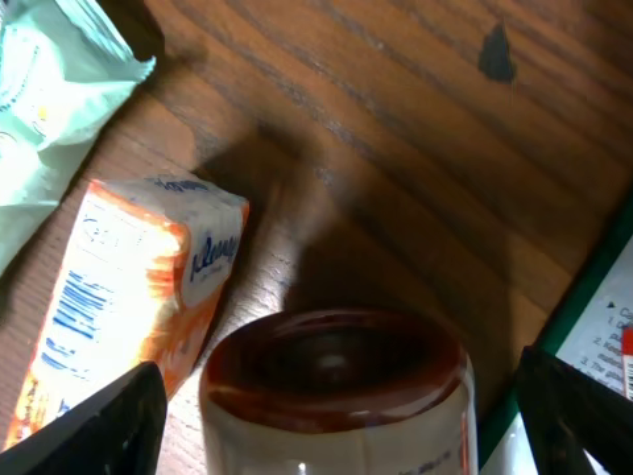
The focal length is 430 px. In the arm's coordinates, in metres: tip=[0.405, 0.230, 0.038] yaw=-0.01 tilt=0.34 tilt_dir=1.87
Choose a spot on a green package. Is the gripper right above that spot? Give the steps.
Green package: pixel (27, 70)
Spot straight below the gripper: (328, 391)
Offset right in the image ~ -0.085 m
Offset up in the image ~ 0.077 m
Image right, in the arm's axes = (cos(yaw), sin(yaw)) = (cos(-0.01), sin(-0.01)) = (1.000, -0.010)
Image up, in the arm's axes = (-sin(yaw), cos(yaw)) = (0.010, 1.000)
Move = offset right * image right + offset up * image up = -0.085 * (1.000, -0.010) + 0.077 * (0.010, 1.000) = (-0.084, 0.078) m
Goal = tip + move = (0.405, 0.230) + (-0.084, 0.078) = (0.321, 0.308) m
Distance to move = sqrt((-0.084)**2 + 0.078**2) = 0.115 m
Lined up (within 0.02 m)? 0.115 >= 0.02, so no
